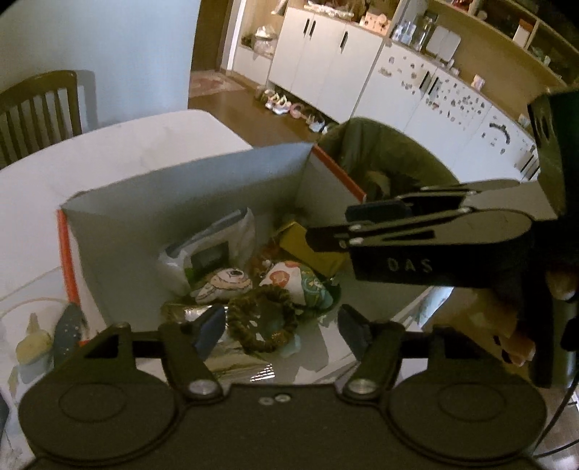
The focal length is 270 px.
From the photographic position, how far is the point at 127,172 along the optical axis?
343 millimetres

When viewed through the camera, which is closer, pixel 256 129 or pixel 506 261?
pixel 506 261

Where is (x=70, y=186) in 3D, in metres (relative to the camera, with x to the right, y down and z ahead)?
(-0.319, -0.091, 0.300)

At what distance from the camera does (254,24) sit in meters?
2.04

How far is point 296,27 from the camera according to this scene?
1.68 m

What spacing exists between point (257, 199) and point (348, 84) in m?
1.82

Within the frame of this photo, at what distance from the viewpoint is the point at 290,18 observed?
5.478 ft

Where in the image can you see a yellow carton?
(304, 248)

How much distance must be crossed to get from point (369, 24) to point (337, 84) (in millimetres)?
589

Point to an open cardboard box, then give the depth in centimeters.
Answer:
(188, 195), 25.1 centimeters

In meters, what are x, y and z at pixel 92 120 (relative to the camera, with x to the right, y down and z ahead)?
(-0.835, -0.548, 0.850)

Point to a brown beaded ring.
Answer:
(264, 318)

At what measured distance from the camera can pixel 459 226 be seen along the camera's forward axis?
96 mm

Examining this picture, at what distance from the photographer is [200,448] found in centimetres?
4.0

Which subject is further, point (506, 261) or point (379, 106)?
point (379, 106)

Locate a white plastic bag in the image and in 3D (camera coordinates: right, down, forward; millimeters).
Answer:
(203, 250), at (-79, 3, 251)

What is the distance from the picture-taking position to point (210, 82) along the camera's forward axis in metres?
2.29

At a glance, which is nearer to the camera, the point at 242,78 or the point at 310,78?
the point at 310,78

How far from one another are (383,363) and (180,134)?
1.570 ft

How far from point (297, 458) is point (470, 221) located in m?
0.11

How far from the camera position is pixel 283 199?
1.145ft
